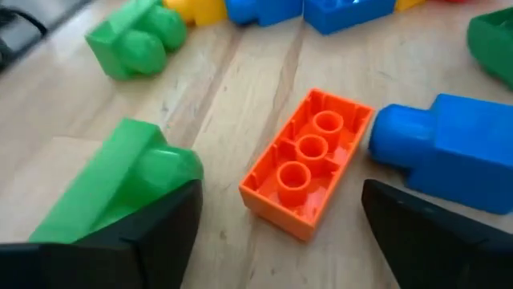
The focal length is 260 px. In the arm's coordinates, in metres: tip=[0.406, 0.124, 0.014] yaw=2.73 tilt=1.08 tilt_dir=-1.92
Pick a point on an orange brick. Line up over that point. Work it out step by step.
Orange brick: pixel (309, 160)
Going straight down, the gripper lands at: (283, 190)
Error right in the picture ≈ 0.011 m
Error up in the picture ≈ 0.005 m
Picture right, in the arm's axes = (cos(yaw), sin(yaw)) = (cos(2.73), sin(2.73)) = (-0.916, 0.400)
Picture up, in the arm's axes = (-sin(yaw), cos(yaw)) = (-0.400, -0.916)
Move = error right × picture right + error up × picture up = 0.011 × (-0.916, 0.400) + 0.005 × (-0.400, -0.916) = (-0.012, 0.000) m
Target = tip + move = (0.406, 0.124) + (-0.012, 0.000) = (0.394, 0.124) m
Distance to move = √((-0.012)² + 0.000²) = 0.012 m
Lined up to begin with (within 0.02 m)? 0.012 < 0.02, so yes
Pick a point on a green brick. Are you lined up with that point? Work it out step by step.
Green brick: pixel (112, 185)
Going straight down, the gripper lands at: (283, 190)
Error right in the picture ≈ -0.063 m
Error up in the picture ≈ -0.006 m
Picture right, in the arm's axes = (cos(yaw), sin(yaw)) = (cos(2.73), sin(2.73)) = (-0.916, 0.400)
Picture up, in the arm's axes = (-sin(yaw), cos(yaw)) = (-0.400, -0.916)
Move = error right × picture right + error up × picture up = -0.063 × (-0.916, 0.400) + (-0.006) × (-0.400, -0.916) = (0.060, -0.020) m
Target = tip + move = (0.406, 0.124) + (0.060, -0.020) = (0.466, 0.104) m
Distance to move = √(0.060² + (-0.020)²) = 0.063 m
Lined up (within 0.02 m)? 0.063 ≥ 0.02, so no
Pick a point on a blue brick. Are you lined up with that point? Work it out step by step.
Blue brick: pixel (457, 156)
Going straight down, the gripper lands at: (283, 190)
Error right in the picture ≈ 0.064 m
Error up in the picture ≈ 0.001 m
Picture right, in the arm's axes = (cos(yaw), sin(yaw)) = (cos(2.73), sin(2.73)) = (-0.916, 0.400)
Picture up, in the arm's axes = (-sin(yaw), cos(yaw)) = (-0.400, -0.916)
Move = error right × picture right + error up × picture up = 0.064 × (-0.916, 0.400) + 0.001 × (-0.400, -0.916) = (-0.059, 0.025) m
Target = tip + move = (0.406, 0.124) + (-0.059, 0.025) = (0.347, 0.149) m
Distance to move = √((-0.059)² + 0.025²) = 0.064 m
Lined up (within 0.02 m)? 0.064 ≥ 0.02, so no
